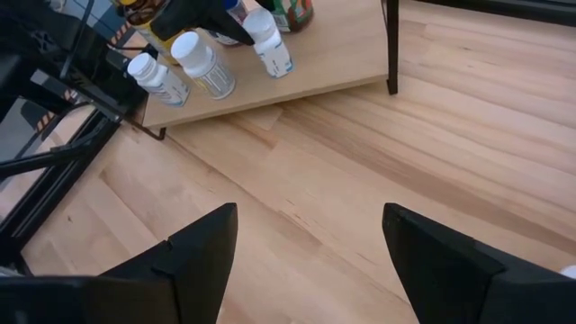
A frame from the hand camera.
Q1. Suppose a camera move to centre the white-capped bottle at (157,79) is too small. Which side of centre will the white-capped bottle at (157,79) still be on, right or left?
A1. left

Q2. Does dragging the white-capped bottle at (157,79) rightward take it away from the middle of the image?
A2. no

